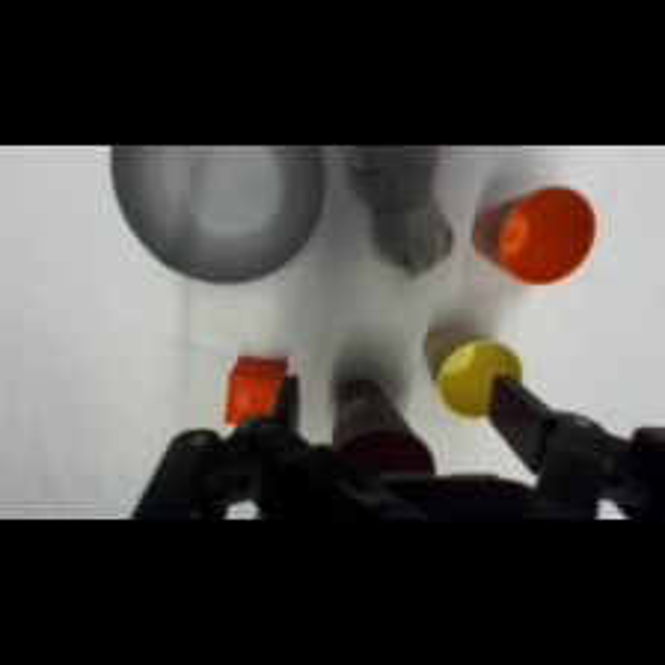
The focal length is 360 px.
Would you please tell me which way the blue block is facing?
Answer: Sorry, the block is red, not blue.
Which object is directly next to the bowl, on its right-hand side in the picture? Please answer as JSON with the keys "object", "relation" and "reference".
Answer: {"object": "grey plush-looking object", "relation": "next to, on the right", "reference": "bowl"}
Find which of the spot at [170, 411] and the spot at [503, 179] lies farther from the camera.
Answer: The spot at [170, 411]
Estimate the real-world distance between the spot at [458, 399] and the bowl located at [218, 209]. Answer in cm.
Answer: 31.2 centimeters
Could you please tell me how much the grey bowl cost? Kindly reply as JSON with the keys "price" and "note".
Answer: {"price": null, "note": "I'm sorry, the price can't be told from the photo."}
